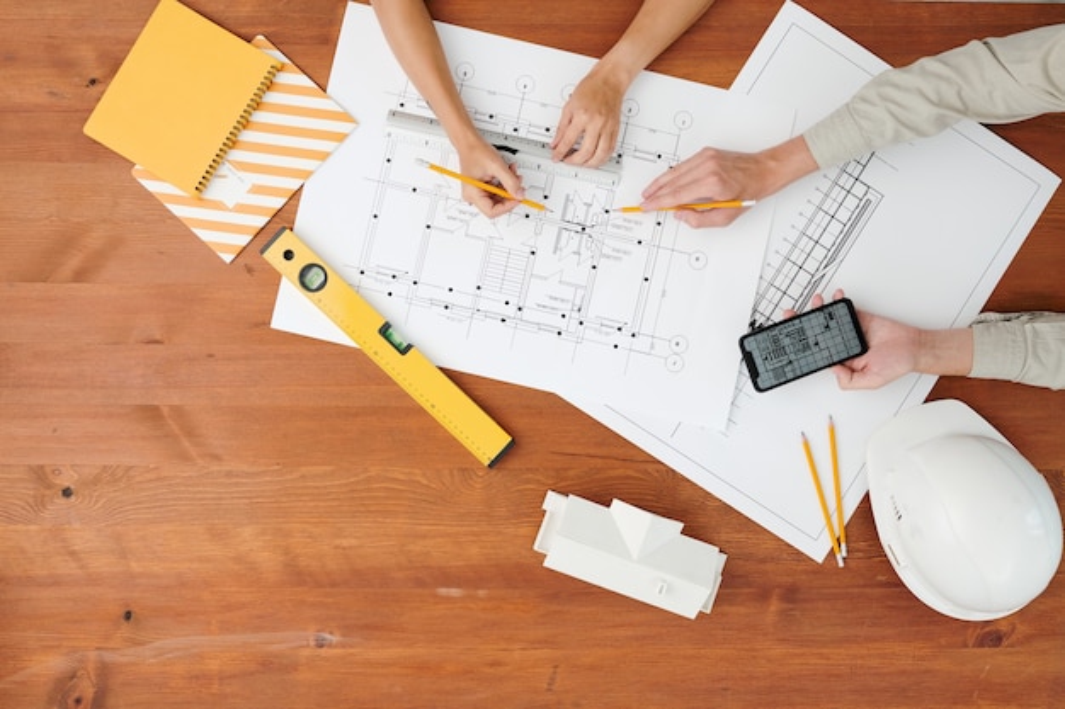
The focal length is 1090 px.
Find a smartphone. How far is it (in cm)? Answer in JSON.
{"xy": [803, 344], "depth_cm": 135.9}
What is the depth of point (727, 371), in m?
1.374
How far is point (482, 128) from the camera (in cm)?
139.4
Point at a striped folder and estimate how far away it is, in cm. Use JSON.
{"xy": [261, 162], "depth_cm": 138.0}
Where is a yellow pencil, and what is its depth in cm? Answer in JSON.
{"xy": [700, 206], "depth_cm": 135.6}
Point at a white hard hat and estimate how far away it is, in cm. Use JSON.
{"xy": [962, 512], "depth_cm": 122.4}
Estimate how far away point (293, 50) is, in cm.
138.8
